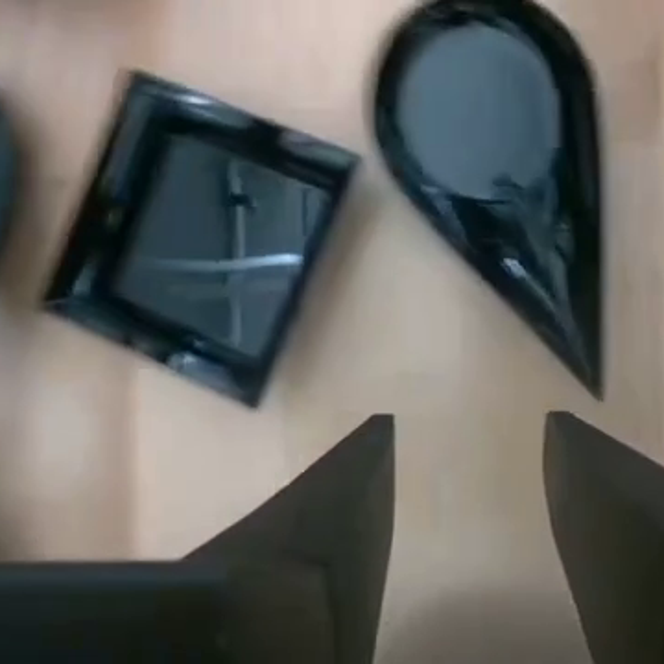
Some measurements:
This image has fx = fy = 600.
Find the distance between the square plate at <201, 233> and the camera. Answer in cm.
14.9 cm

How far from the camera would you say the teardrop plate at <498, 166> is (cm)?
13.1 cm

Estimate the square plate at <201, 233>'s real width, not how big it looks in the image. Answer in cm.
5.8 cm

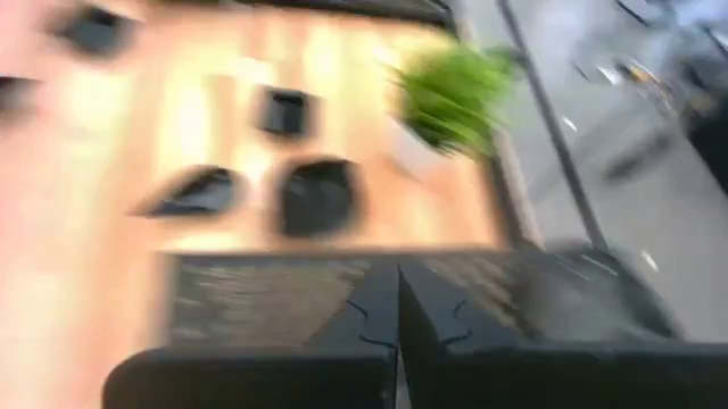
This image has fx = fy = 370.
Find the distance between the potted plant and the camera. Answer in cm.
32.4 cm

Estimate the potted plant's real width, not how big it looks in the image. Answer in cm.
8.6 cm

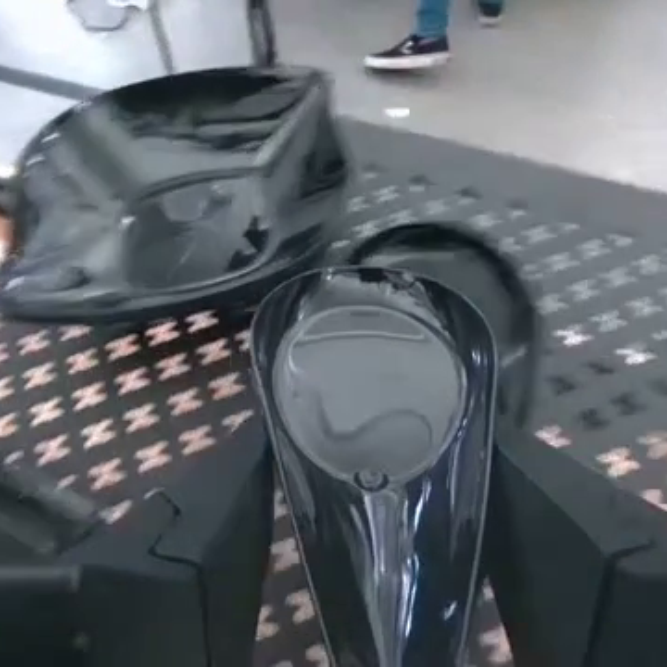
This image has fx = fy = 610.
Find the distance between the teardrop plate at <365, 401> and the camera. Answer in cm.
9.7 cm

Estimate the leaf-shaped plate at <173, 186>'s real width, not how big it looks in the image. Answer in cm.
8.9 cm

